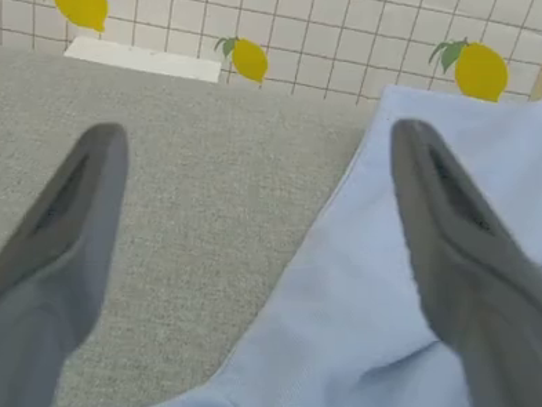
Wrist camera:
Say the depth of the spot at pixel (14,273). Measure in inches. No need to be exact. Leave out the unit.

3

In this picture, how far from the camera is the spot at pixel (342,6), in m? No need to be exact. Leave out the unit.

0.92

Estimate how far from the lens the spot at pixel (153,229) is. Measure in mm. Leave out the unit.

314

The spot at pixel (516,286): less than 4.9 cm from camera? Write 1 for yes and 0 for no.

0

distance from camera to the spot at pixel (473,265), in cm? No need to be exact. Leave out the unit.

8

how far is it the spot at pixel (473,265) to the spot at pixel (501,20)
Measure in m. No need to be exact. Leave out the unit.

0.93

